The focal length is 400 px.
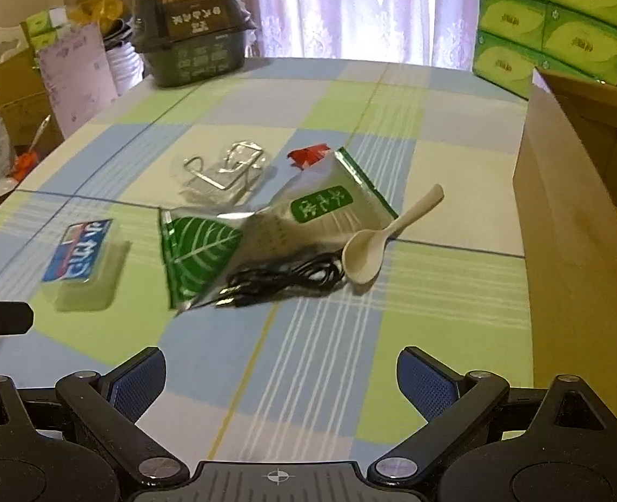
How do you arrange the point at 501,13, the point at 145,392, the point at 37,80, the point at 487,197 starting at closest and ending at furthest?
the point at 145,392 < the point at 487,197 < the point at 501,13 < the point at 37,80

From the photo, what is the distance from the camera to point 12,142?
3.317 feet

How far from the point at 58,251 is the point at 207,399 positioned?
187 mm

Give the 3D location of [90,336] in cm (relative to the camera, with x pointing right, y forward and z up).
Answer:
(-16.2, 26.7, -6.4)

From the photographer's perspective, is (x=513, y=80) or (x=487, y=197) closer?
(x=487, y=197)

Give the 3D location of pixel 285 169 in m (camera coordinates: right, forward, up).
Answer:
(-0.023, 0.412, 0.083)

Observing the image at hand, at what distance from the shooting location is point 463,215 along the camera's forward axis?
1.137ft

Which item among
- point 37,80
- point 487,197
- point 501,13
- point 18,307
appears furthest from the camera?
point 37,80

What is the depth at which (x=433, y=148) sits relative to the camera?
0.43 meters

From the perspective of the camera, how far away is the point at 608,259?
145 millimetres

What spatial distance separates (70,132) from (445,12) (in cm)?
134.4

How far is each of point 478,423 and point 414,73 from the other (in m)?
0.64

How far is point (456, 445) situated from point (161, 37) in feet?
2.14

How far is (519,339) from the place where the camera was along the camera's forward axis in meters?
0.25

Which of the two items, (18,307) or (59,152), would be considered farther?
(59,152)

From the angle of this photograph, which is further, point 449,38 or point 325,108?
point 449,38

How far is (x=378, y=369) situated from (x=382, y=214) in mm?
137

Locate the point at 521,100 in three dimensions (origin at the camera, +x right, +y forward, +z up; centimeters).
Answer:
(33.0, 53.1, 22.9)

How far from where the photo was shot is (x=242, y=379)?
24.1 centimetres

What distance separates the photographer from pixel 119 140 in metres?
0.50

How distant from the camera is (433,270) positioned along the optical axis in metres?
0.30

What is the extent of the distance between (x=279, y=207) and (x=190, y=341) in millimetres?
114

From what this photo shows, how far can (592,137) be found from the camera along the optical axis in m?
0.31
